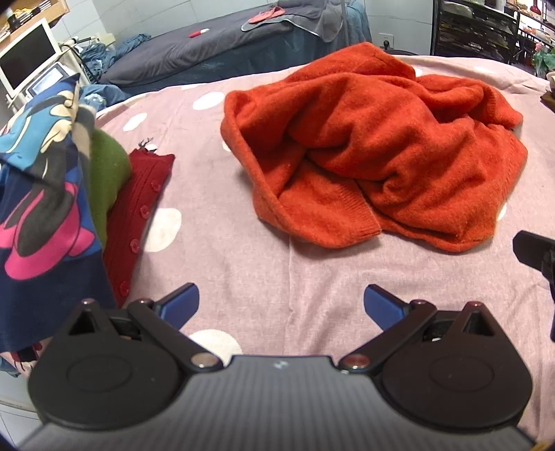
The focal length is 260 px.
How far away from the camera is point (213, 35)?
0.84 metres

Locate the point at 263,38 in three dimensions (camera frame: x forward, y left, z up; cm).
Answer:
(74.7, 5.2, 66.6)

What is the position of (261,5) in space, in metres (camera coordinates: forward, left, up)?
(1.151, 0.106, 1.345)

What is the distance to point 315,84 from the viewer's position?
8.54 inches

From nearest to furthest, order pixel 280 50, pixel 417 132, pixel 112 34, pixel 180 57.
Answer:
pixel 417 132, pixel 280 50, pixel 180 57, pixel 112 34

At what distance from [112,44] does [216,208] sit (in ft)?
8.16

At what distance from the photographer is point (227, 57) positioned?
2.798ft

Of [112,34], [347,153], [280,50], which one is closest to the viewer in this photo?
[347,153]

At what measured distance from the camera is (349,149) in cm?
22.1

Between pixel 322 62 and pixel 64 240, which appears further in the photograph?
pixel 322 62

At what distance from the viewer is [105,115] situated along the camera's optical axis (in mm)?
564

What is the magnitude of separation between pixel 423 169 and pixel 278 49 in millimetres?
828

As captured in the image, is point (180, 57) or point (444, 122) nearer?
point (444, 122)

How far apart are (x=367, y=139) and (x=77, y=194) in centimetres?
25.0

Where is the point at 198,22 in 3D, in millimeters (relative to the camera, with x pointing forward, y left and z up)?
(1346, 571, 1440)

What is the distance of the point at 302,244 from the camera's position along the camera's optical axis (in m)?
0.26

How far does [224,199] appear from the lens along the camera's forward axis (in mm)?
315

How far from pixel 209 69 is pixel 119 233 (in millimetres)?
946

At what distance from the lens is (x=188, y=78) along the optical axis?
98.1 centimetres

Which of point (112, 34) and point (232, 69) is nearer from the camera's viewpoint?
point (232, 69)

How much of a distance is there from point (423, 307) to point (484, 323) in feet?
0.09

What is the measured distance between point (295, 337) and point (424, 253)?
142 mm

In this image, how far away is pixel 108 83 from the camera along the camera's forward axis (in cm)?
111.8
